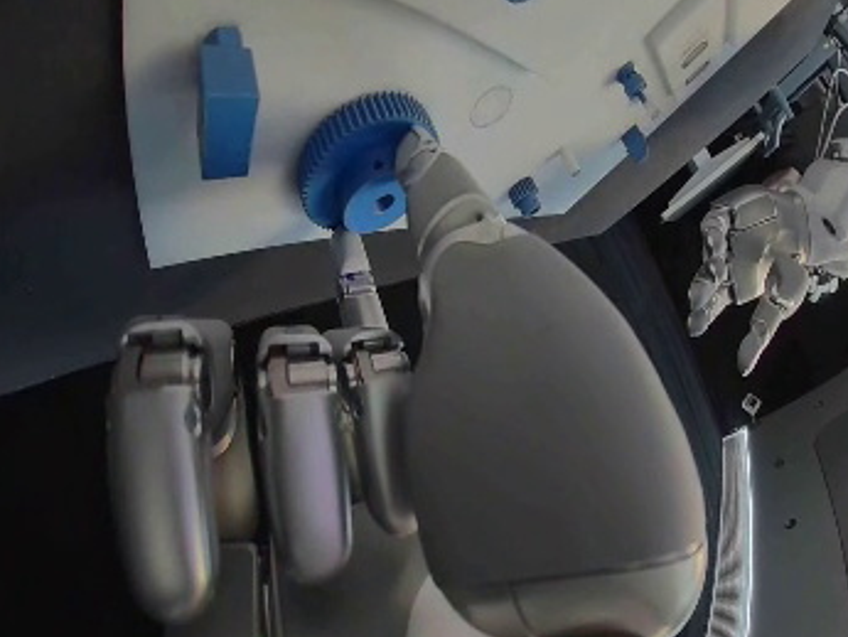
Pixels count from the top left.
max dimension of the small blue block @ (227, 87) = 3.1 centimetres.
measured distance the blue gear @ (347, 178) to the small blue block @ (227, 87) = 6.2 centimetres.
closest to lens, the small blue block @ (227, 87) or the blue gear @ (347, 178) = The small blue block.
